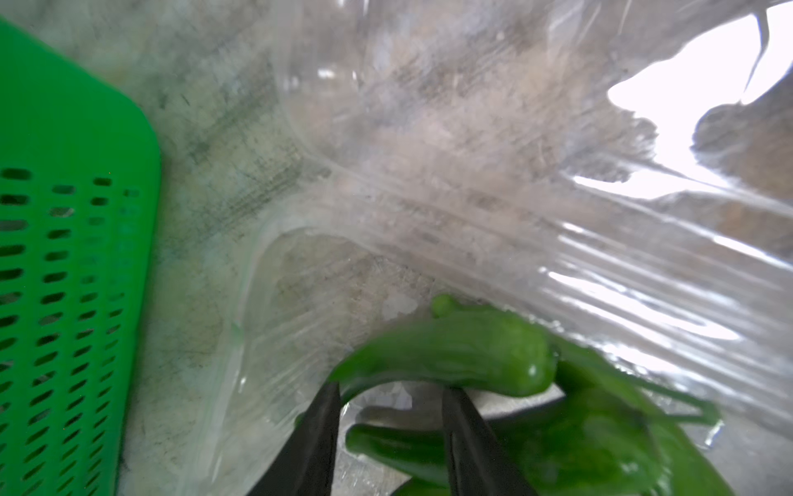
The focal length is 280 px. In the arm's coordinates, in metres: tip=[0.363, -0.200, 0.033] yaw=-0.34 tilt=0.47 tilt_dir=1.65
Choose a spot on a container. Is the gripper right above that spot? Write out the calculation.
Container: pixel (549, 152)
Where the gripper would land: (396, 389)
Error right in the picture ≈ 0.055 m
Error up in the picture ≈ 0.080 m
Picture right, in the arm's axes = (cos(yaw), sin(yaw)) = (cos(-0.34), sin(-0.34)) = (0.943, -0.333)
Picture up, in the arm's axes = (-sin(yaw), cos(yaw)) = (0.333, 0.943)
Move = error right × picture right + error up × picture up = 0.055 × (0.943, -0.333) + 0.080 × (0.333, 0.943) = (0.079, 0.057) m
Target = tip + move = (0.363, -0.200) + (0.079, 0.057) = (0.442, -0.143) m
Length of the move = √(0.079² + 0.057²) = 0.097 m
Lined up (within 0.02 m)? 0.097 ≥ 0.02, so no
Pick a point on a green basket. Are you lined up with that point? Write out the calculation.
Green basket: pixel (78, 143)
Where the gripper would land: (396, 389)
Error right in the picture ≈ -0.113 m
Error up in the picture ≈ 0.084 m
Picture right, in the arm's axes = (cos(yaw), sin(yaw)) = (cos(-0.34), sin(-0.34)) = (0.943, -0.333)
Picture up, in the arm's axes = (-sin(yaw), cos(yaw)) = (0.333, 0.943)
Move = error right × picture right + error up × picture up = -0.113 × (0.943, -0.333) + 0.084 × (0.333, 0.943) = (-0.079, 0.117) m
Target = tip + move = (0.363, -0.200) + (-0.079, 0.117) = (0.284, -0.083) m
Length of the move = √((-0.079)² + 0.117²) = 0.141 m
Lined up (within 0.02 m)? 0.141 ≥ 0.02, so no
